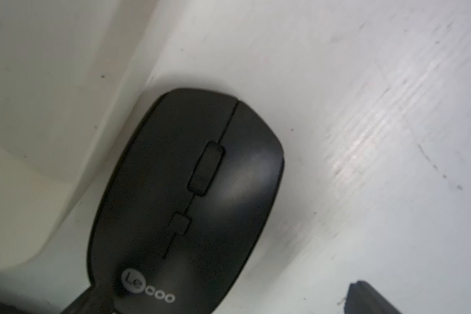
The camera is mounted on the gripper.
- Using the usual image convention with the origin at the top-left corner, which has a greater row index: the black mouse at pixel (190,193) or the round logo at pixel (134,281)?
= the round logo
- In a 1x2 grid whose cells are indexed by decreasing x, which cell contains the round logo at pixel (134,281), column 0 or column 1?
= column 1
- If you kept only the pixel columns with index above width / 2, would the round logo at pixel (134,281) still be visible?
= no
